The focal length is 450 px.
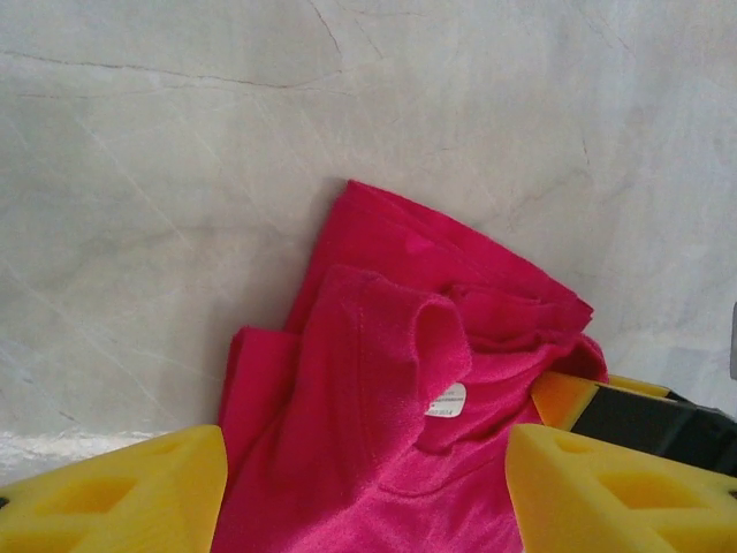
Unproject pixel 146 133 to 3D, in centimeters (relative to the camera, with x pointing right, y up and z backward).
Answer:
(-6.0, 4.0, -12.4)

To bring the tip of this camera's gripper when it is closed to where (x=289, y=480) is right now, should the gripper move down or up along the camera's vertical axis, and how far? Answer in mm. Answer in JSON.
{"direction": "down", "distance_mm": 28}

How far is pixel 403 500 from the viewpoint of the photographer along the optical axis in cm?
19.7

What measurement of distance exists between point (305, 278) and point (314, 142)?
47mm

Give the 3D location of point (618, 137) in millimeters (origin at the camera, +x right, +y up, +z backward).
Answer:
(151, 83, -264)

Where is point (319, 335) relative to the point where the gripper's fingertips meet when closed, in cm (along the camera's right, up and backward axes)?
(-1.4, 1.7, -5.4)

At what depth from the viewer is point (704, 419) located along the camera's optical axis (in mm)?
189

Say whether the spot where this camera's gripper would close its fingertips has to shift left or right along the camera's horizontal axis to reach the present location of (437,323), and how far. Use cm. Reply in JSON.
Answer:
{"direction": "right", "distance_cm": 2.2}

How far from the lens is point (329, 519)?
134mm

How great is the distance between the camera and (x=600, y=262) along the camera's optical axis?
11.40 inches

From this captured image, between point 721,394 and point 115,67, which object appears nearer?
point 115,67

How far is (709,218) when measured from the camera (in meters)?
0.380

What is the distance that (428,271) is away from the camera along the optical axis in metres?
0.187

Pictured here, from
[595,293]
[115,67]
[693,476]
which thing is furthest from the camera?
[595,293]

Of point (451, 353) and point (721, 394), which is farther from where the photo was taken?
point (721, 394)

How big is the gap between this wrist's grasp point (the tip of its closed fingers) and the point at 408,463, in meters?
0.109

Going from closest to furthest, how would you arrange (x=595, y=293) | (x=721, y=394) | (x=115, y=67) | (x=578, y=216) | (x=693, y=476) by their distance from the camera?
(x=693, y=476) → (x=115, y=67) → (x=578, y=216) → (x=595, y=293) → (x=721, y=394)

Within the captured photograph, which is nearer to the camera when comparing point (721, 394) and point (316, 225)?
point (316, 225)

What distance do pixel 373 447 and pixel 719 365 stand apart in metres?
0.563

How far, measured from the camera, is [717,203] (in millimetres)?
382

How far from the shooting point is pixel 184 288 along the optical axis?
0.141m

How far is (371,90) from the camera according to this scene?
0.529 ft

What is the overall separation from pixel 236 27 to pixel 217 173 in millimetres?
42

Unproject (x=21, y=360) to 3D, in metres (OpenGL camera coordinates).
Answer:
(-0.092, -0.022, -0.121)

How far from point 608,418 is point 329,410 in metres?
0.141

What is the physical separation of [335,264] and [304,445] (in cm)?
6.1
